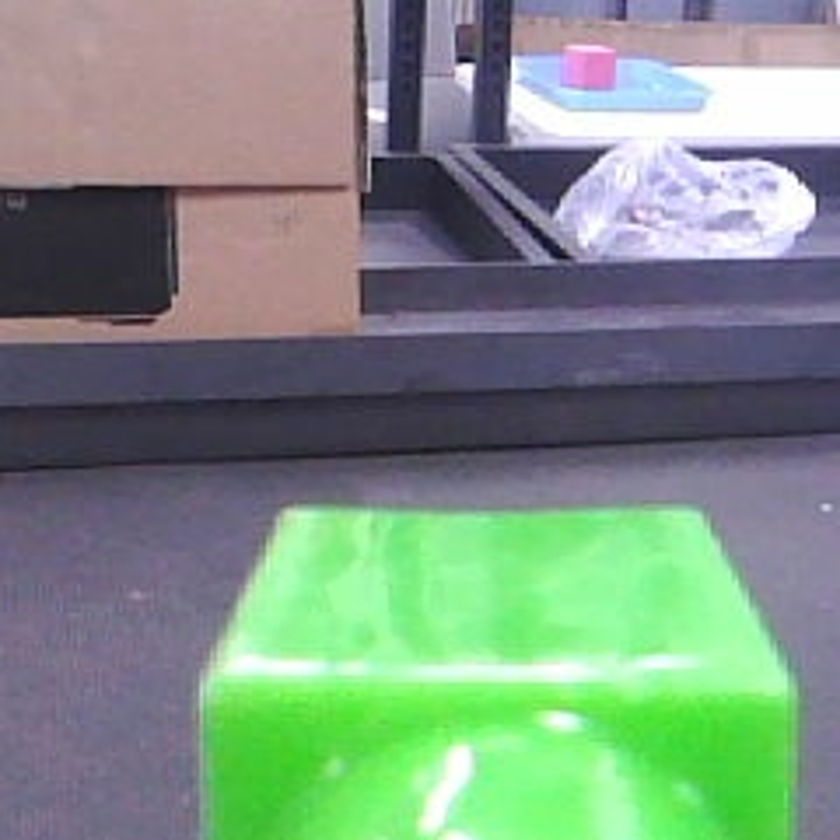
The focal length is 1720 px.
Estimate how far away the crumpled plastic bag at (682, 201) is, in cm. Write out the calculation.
Actual size ~ 25.9 cm
Edge pixels: (561, 201), (813, 201)
Size in pixels = 813 - 561 = 252 px
Depth = focal length * actual size / size in pixels = 1720 * 25.9 / 252 = 176.8 cm
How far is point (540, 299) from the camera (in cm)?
125.2
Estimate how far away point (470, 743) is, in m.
0.092
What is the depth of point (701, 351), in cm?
103.0
